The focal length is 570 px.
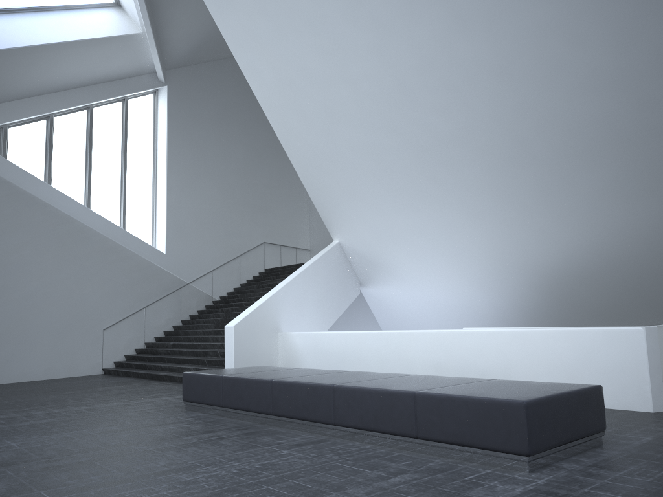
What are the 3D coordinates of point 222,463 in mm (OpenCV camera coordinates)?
(-997, 1961, 5245)

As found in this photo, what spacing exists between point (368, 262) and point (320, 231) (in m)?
9.10

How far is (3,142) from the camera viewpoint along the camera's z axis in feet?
50.2

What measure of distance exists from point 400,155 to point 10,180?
33.3 feet

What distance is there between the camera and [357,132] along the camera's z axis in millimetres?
12357

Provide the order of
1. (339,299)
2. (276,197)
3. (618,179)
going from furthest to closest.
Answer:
(276,197)
(339,299)
(618,179)

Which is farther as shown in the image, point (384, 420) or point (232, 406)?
point (232, 406)

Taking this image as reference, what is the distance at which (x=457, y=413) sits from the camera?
5.11 m

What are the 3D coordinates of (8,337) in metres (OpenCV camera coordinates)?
(-8.12, 2.23, 14.41)

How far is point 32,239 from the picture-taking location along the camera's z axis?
598 inches

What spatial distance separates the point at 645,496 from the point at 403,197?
9728 millimetres

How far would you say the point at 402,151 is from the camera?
11874 millimetres

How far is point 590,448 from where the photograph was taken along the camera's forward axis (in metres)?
5.37

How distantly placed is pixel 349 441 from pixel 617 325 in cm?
831

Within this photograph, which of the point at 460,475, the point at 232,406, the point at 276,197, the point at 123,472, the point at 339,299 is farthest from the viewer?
the point at 276,197

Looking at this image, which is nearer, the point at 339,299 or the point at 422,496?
the point at 422,496

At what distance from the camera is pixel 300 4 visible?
1038 centimetres

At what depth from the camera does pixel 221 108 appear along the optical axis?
22072 millimetres

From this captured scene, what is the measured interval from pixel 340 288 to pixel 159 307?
6078 millimetres

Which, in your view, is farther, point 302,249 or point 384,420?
point 302,249

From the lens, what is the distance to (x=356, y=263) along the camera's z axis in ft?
57.9

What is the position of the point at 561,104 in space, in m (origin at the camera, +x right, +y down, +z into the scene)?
(3.45, -2.16, 8.62)

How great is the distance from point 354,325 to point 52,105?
1378 centimetres
